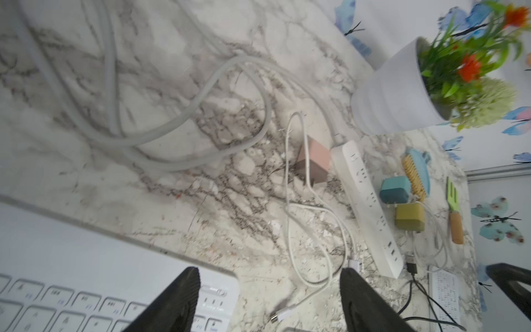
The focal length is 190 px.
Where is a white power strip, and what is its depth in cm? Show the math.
Position in the image: (347, 156)
Opposite edges: (342, 145), (395, 278)
Size in the image = sqrt((395 - 342)^2 + (278 - 145)^2) = 143 px
Physical size: about 21.5 cm
Distance = focal length * physical size / size in the image = 190 * 21.5 / 143 = 28.6 cm
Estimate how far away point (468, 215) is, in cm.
60.3
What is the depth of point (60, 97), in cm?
14.7
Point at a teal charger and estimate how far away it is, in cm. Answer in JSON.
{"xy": [395, 191], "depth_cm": 33.9}
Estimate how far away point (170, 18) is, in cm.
20.4
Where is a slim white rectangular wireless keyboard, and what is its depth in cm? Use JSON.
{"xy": [82, 280], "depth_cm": 13.7}
